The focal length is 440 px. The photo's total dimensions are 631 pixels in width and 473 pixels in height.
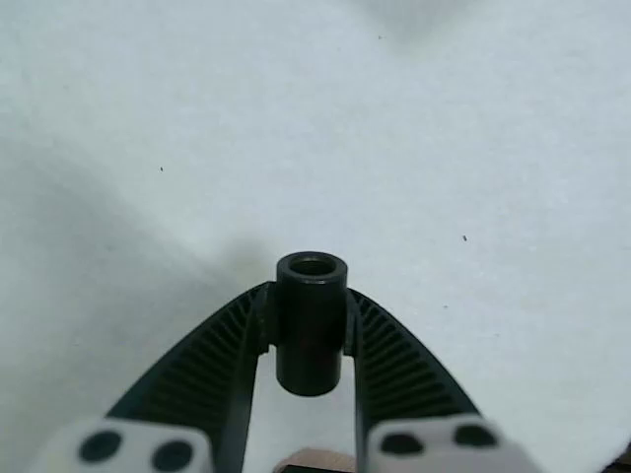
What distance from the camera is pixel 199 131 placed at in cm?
15.8

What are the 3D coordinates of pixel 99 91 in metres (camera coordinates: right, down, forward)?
(-0.078, -0.051, 0.156)

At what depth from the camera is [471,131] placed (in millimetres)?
159

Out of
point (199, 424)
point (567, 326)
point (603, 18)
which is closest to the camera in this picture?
point (199, 424)

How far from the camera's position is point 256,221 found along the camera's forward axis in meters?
0.166

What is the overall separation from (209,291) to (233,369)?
8.2 centimetres

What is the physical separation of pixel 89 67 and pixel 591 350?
215 mm

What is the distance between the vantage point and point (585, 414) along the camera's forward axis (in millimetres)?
184

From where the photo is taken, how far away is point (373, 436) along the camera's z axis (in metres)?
0.075

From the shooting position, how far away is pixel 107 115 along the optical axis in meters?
0.158

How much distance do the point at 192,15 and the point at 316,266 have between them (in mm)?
94

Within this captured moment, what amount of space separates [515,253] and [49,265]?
178 mm

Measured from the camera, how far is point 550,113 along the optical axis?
0.157 metres

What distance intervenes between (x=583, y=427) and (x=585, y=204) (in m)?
0.094

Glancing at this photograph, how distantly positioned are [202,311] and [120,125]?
0.247 feet

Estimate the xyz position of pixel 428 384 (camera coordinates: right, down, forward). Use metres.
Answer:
(0.021, 0.030, 0.091)

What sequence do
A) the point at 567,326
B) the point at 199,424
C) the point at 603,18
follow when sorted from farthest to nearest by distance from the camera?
1. the point at 567,326
2. the point at 603,18
3. the point at 199,424

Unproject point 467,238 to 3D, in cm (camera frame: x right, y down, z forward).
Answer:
(5.4, 0.1, 16.8)

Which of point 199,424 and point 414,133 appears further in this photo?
point 414,133

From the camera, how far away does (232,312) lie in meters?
0.119

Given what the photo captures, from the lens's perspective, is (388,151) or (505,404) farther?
(505,404)

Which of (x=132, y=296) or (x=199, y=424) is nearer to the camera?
(x=199, y=424)

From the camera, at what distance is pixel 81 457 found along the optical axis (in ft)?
0.226
